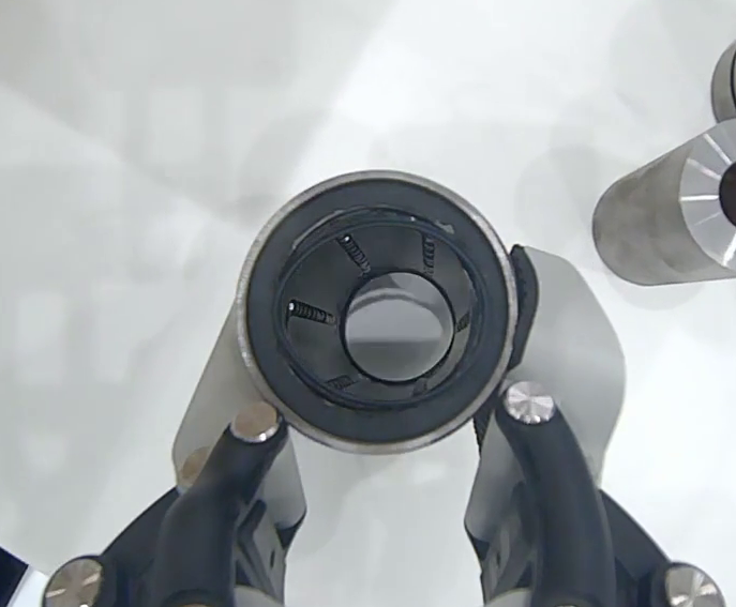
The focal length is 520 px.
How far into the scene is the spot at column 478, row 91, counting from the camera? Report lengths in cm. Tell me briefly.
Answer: 16.3 centimetres or so.
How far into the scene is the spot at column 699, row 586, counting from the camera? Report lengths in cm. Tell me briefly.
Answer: 6.8 centimetres or so.
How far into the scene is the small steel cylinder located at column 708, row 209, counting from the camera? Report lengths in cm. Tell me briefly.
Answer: 10.9 centimetres or so.
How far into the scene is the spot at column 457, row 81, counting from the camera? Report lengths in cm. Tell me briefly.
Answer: 16.4 centimetres or so.
